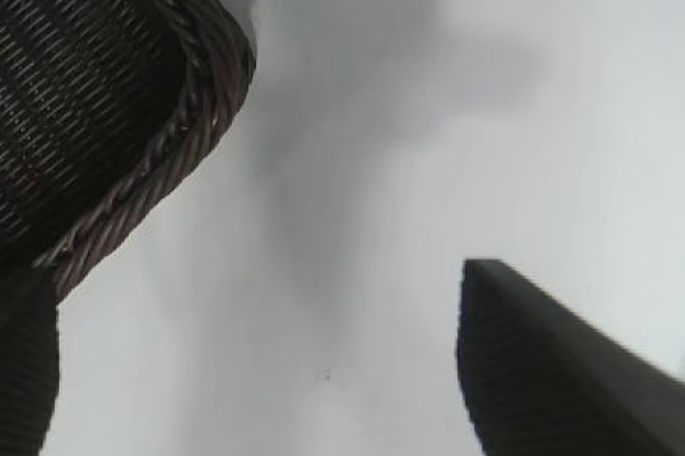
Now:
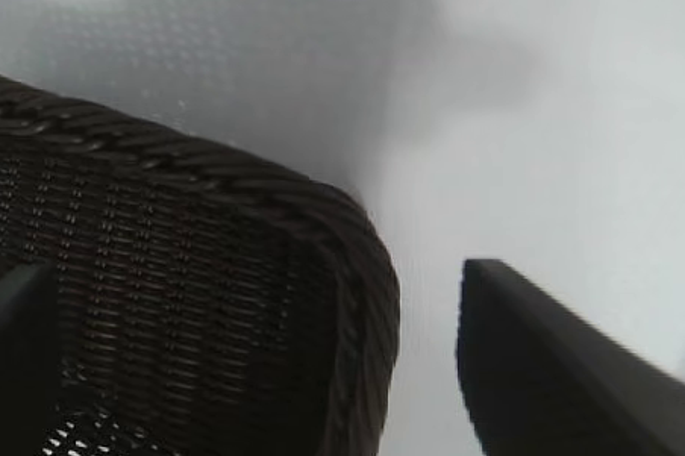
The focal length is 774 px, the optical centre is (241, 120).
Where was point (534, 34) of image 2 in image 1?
[541, 30]
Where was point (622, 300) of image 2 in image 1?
[629, 295]
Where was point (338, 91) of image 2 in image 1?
[346, 88]
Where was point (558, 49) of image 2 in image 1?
[565, 45]
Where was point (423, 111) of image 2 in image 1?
[430, 107]
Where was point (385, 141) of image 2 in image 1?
[393, 137]
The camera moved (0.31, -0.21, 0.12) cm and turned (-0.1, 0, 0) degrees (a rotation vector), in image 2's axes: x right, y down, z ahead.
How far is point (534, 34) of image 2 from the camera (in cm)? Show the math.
In image 1: (541, 30)
Lens distortion: small
Without the rotation = (541, 30) rotated by (0.1, 0, 0) degrees = (541, 29)
Parallax in x = 541 - 534 = 7 px, too small to triangulate
Depth: about 29.2 cm
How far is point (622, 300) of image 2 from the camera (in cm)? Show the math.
In image 1: (629, 295)
Lens distortion: small
Without the rotation = (629, 295) rotated by (0.1, 0, 0) degrees = (629, 294)
Parallax in x = 629 - 622 = 7 px, too small to triangulate
Depth: about 27.4 cm
